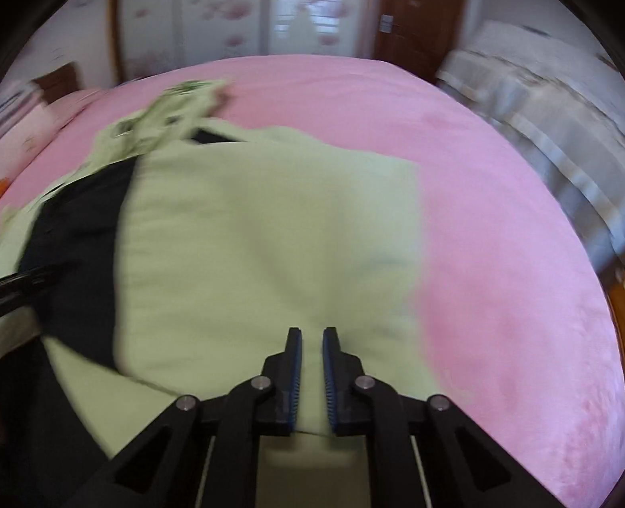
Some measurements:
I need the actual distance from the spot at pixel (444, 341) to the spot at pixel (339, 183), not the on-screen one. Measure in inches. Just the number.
5.1
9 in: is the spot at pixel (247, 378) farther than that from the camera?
Nope
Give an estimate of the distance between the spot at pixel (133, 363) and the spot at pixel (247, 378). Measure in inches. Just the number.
2.7
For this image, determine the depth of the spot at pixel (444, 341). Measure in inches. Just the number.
4.4
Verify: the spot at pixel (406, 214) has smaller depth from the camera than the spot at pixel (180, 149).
Yep
